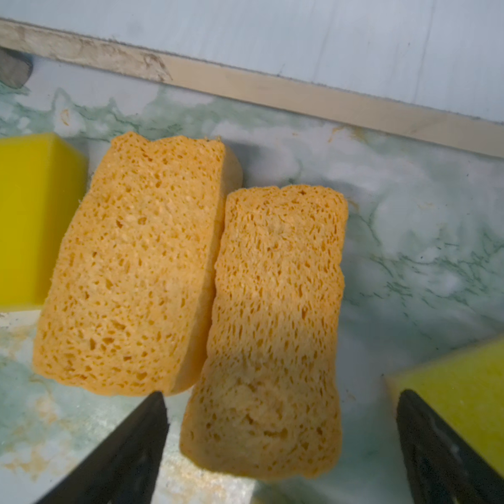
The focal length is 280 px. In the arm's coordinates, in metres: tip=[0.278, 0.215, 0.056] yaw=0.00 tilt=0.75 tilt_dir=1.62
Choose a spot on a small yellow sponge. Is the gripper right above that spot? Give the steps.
Small yellow sponge: at (2, 190)
Going straight down, the gripper lands at: (279, 394)
Offset right in the image ≈ -0.141 m
Offset up in the image ≈ 0.088 m
Image right, in the arm's axes = (cos(yaw), sin(yaw)) = (cos(0.00), sin(0.00)) = (1.000, 0.000)
Image up, in the arm's axes = (-sin(yaw), cos(yaw)) = (0.000, 1.000)
Move = offset right · image right + offset up · image up = -0.141 · (1.000, 0.000) + 0.088 · (0.000, 1.000) = (-0.141, 0.088) m
Goal = tip + move = (0.278, 0.215) + (-0.141, 0.088) = (0.137, 0.303) m
Distance to move = √((-0.141)² + 0.088²) = 0.166 m
Lined up (within 0.02 m)? 0.166 ≥ 0.02, so no
